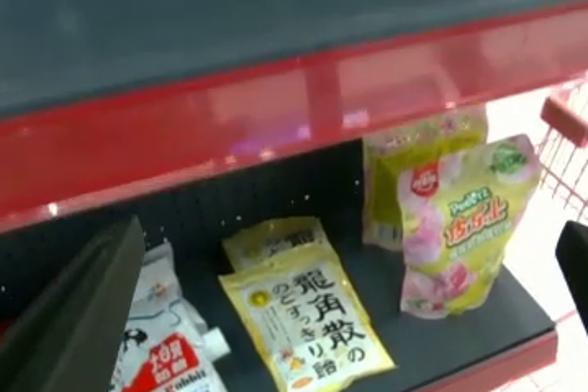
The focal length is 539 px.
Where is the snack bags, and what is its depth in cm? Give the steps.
Location: (306, 335)
Opposite edges: (255, 348), (356, 297)
Size in the image = sqrt((356 - 255)^2 + (348 - 297)^2) = 113 px
Physical size ≈ 13.1 cm
Depth = focal length * physical size / size in the image = 539 * 13.1 / 113 = 62.5 cm
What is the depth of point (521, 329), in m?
0.633
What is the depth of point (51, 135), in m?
0.205
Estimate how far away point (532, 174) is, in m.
0.570
